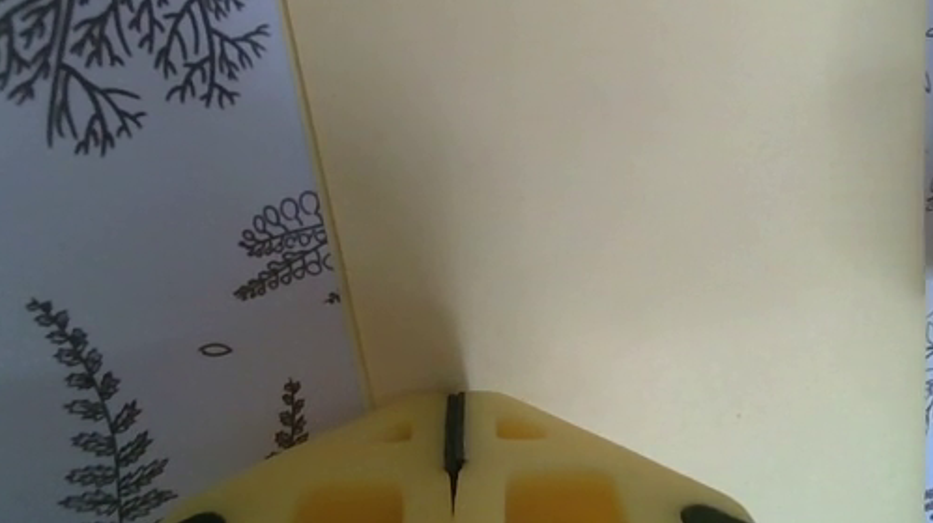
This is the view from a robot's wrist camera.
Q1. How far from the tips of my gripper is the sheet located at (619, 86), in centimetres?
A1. 4.9cm

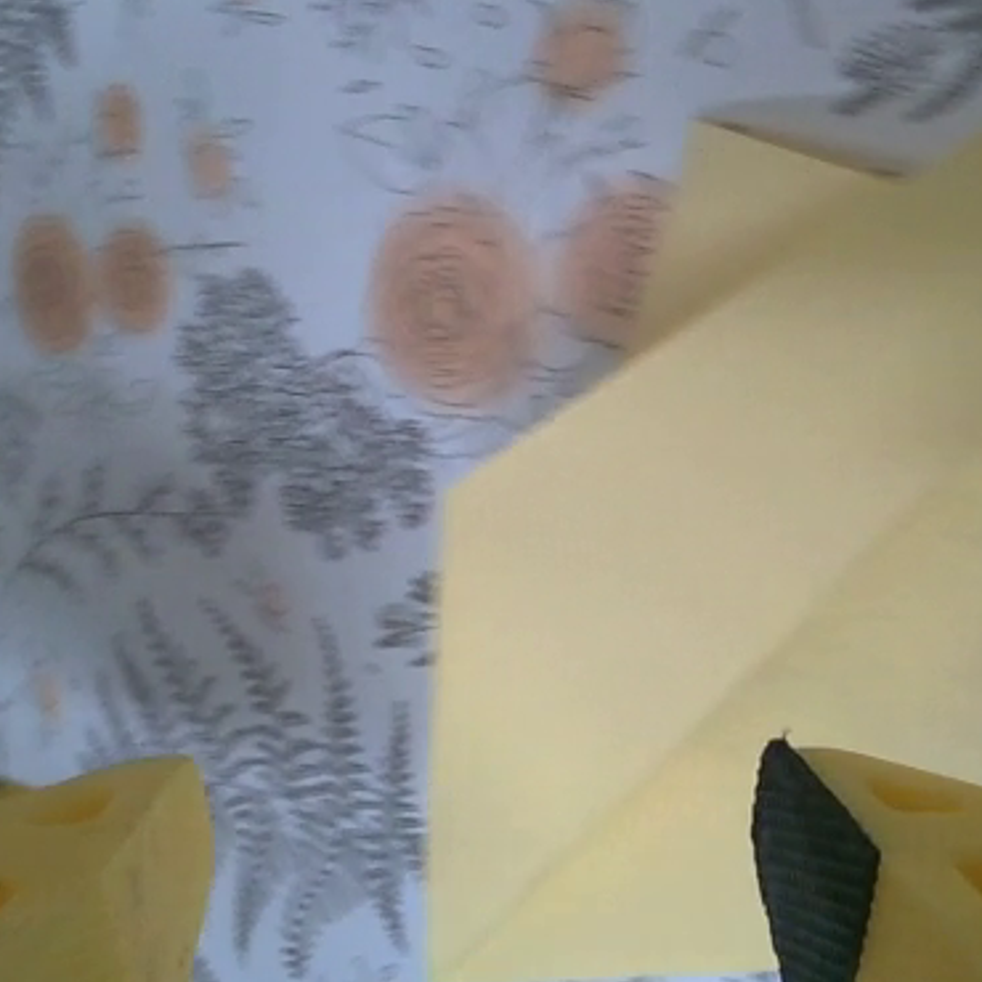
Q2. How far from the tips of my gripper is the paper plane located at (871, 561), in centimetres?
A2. 8.7cm

